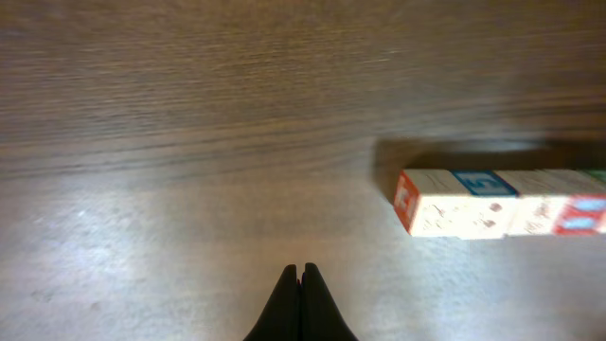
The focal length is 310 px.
> What's the distance between the spot at (88,139) and the spot at (547,151)?
A. 27.4 centimetres
B. 13.3 centimetres
A.
> How far does the spot at (88,139) lie from the point of view of this shot?
A. 7.7 centimetres
B. 16.5 centimetres
B.
> Quick one: depth of the spot at (271,109)?
A. 29.4 centimetres
B. 16.6 centimetres
B.
> Please compute the straight-line distance between the spot at (452,150) and the spot at (271,109).
A. 5.6 centimetres
B. 22.3 centimetres
C. 11.2 centimetres
C.
> The spot at (562,266) vs the spot at (372,196), which is nearer the lens?
A. the spot at (562,266)
B. the spot at (372,196)
B.
